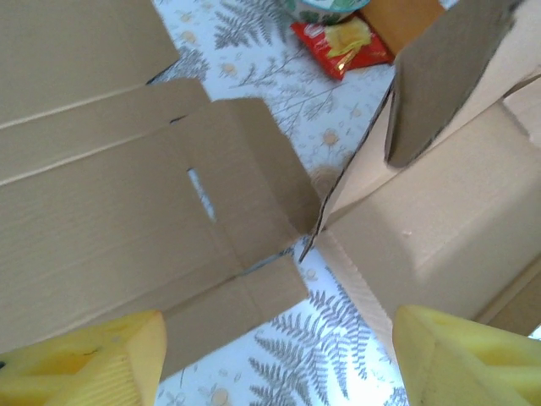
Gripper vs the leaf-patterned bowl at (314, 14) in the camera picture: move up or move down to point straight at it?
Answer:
up
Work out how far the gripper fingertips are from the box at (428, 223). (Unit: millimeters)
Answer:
approx. 276 mm
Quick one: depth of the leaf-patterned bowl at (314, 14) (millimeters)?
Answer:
approx. 353 mm
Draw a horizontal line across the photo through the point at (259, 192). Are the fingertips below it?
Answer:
yes
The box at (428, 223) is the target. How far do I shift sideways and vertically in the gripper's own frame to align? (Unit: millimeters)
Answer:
right 151 mm and down 87 mm
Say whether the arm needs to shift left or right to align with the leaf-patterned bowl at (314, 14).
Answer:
right
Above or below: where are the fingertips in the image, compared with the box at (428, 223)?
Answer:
below
